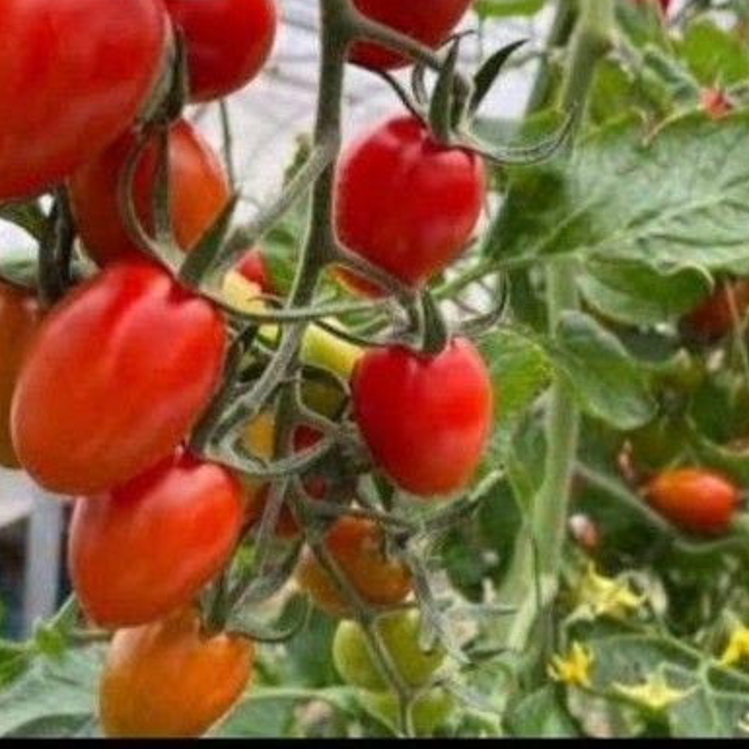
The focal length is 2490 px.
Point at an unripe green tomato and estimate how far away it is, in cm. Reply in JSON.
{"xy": [395, 646], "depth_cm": 55.4}
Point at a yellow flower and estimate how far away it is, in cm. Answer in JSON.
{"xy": [652, 693], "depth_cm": 67.8}
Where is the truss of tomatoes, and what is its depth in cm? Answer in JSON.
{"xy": [135, 325], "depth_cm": 38.0}
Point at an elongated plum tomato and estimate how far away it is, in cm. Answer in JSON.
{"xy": [32, 59], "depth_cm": 35.7}
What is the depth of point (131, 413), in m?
0.384
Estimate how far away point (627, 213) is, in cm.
57.0
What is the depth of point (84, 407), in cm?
38.2
